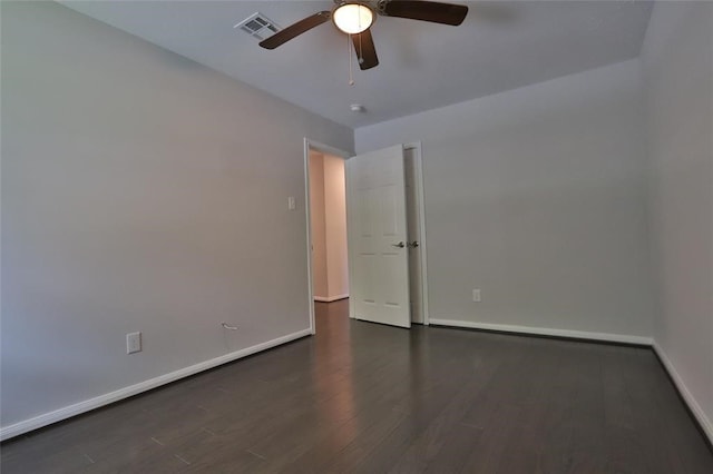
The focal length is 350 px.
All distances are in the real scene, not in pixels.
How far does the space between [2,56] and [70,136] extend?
0.45 metres

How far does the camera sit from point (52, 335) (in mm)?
1903

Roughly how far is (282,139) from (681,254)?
10.1 ft

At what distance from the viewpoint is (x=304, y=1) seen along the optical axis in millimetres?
2000

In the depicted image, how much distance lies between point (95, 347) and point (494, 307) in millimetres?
3239

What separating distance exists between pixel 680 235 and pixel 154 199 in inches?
127

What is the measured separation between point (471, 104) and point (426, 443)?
316cm

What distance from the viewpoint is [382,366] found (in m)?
2.60

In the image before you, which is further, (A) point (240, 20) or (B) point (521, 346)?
(B) point (521, 346)

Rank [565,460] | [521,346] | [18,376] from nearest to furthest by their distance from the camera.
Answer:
[565,460]
[18,376]
[521,346]

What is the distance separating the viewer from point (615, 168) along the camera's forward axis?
9.50 ft

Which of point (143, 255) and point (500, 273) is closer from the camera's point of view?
point (143, 255)

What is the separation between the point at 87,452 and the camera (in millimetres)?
1637

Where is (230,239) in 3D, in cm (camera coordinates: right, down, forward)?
(-104, 2, 285)

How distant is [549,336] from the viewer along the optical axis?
316 cm

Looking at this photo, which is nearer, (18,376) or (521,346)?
(18,376)

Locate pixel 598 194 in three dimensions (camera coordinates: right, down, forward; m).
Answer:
(2.07, -0.37, 2.96)

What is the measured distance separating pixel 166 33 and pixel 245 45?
1.64ft

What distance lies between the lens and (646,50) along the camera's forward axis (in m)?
2.49

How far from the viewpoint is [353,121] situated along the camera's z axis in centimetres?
409

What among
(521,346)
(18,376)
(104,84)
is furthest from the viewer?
(521,346)

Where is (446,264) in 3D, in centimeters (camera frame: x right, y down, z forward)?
(96, 29, 372)

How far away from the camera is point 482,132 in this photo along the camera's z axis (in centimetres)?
350
